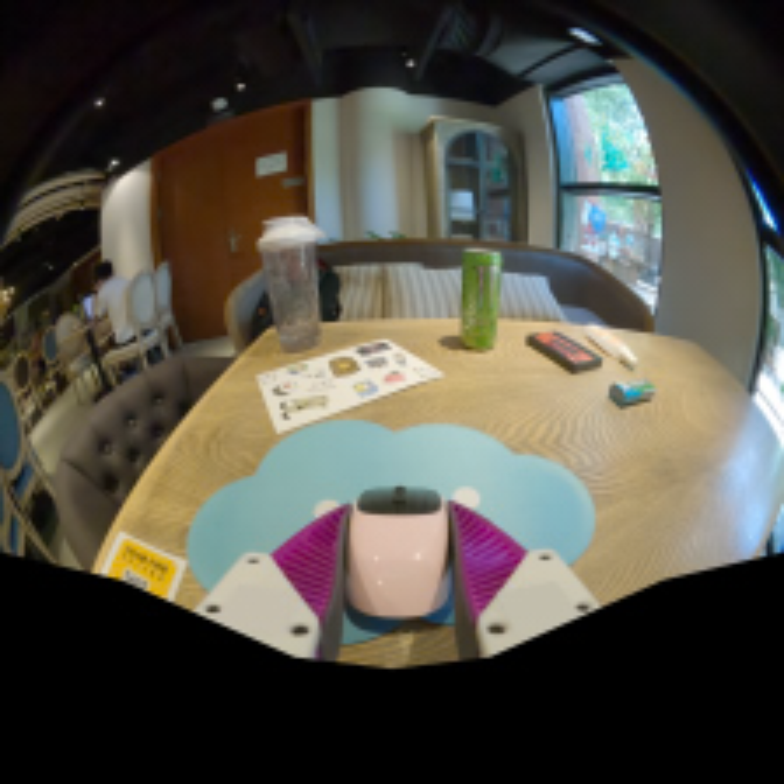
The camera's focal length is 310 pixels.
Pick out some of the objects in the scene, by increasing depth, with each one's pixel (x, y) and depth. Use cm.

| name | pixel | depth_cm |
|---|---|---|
| blue cloud-shaped placemat | [537, 502] | 20.6 |
| white sticker sheet | [299, 393] | 36.7 |
| clear plastic tumbler | [288, 243] | 38.4 |
| green can | [481, 267] | 38.9 |
| black and red box | [558, 348] | 42.3 |
| white pen | [603, 337] | 45.6 |
| striped cushion | [411, 292] | 118.2 |
| striped cushion | [358, 285] | 131.0 |
| glass door cabinet | [474, 187] | 205.8 |

